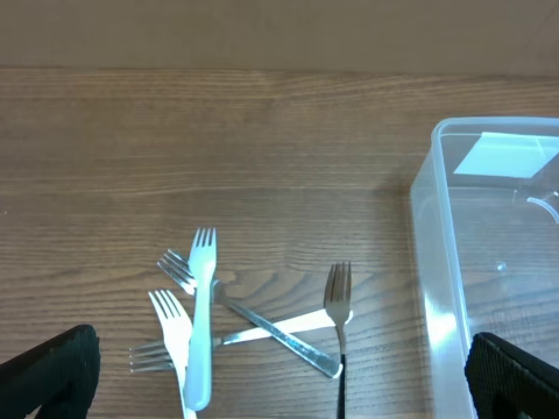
Moving the gripper left: does that take it toward the dark handle @ (342, 380)? Yes or no? -> No.
Given the fingertips' 5 inches straight-line range, does the metal fork @ (337, 298) lie out of range? Yes or no? -> Yes.
To reach the dark handle @ (342, 380), which vertical direction in the picture must the metal fork @ (337, 298) travel? -> Down.
Does a forward translation of 3 inches carry the gripper's fingertips past the point level with the dark handle @ (342, 380)? Yes or no? -> No.
